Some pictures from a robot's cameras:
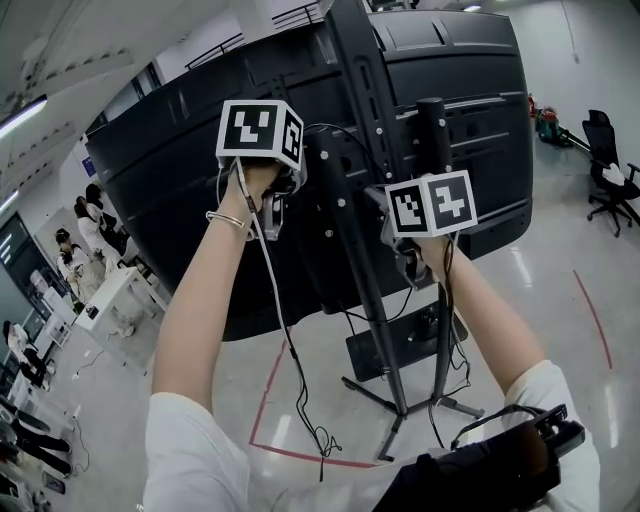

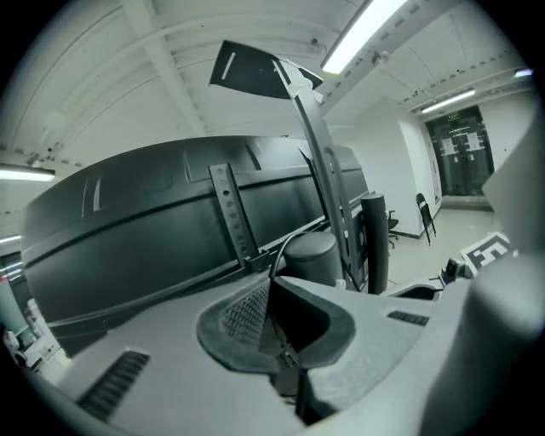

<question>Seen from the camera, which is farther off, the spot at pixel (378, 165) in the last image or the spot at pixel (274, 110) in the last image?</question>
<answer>The spot at pixel (378, 165) in the last image.</answer>
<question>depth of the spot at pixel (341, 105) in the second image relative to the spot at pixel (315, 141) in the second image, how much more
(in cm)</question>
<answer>Roughly 145.4 centimeters.</answer>
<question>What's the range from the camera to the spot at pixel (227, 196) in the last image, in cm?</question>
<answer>Roughly 16.7 centimeters.</answer>
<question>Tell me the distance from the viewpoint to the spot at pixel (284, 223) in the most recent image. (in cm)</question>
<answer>Roughly 24.7 centimeters.</answer>
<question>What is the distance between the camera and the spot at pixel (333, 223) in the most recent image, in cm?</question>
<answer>Roughly 17.8 centimeters.</answer>
